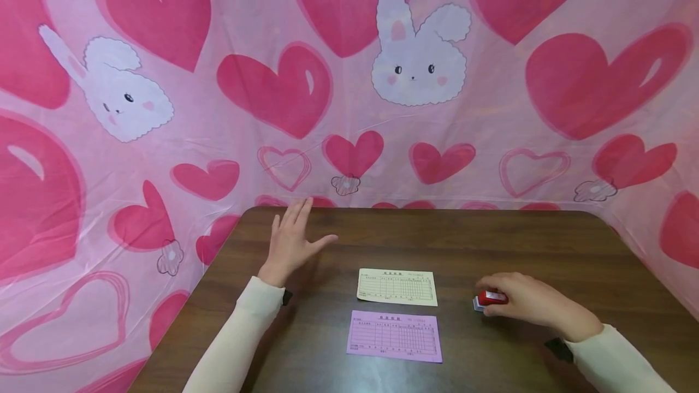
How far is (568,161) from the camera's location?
585 mm

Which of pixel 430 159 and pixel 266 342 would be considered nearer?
pixel 266 342

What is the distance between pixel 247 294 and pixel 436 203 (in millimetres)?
540

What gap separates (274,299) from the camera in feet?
1.42

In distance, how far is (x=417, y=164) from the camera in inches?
24.84

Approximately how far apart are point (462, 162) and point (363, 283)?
15.71 inches

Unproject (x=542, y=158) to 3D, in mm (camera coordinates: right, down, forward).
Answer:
(445, -96, 588)

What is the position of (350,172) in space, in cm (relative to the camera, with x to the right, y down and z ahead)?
(0.1, -6.7, 67.9)

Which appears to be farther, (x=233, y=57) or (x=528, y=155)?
(x=528, y=155)

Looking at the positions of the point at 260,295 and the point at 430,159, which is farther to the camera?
the point at 430,159

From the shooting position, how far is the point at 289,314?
1.725ft

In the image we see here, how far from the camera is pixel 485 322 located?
481mm

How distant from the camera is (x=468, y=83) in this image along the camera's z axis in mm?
480

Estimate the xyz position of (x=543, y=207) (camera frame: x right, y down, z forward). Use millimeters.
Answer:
(527, 36, 692)

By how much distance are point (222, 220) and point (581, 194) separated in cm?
97.4

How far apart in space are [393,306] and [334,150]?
0.42 meters

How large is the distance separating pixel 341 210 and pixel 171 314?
0.48 meters

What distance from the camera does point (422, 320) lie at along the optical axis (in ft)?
1.63

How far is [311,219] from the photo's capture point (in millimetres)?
753

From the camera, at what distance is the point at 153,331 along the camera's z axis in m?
0.49

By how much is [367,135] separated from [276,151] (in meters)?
0.25

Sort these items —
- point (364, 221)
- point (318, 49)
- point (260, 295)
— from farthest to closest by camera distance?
point (364, 221) > point (318, 49) > point (260, 295)

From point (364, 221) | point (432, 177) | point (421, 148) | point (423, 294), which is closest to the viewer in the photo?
point (423, 294)
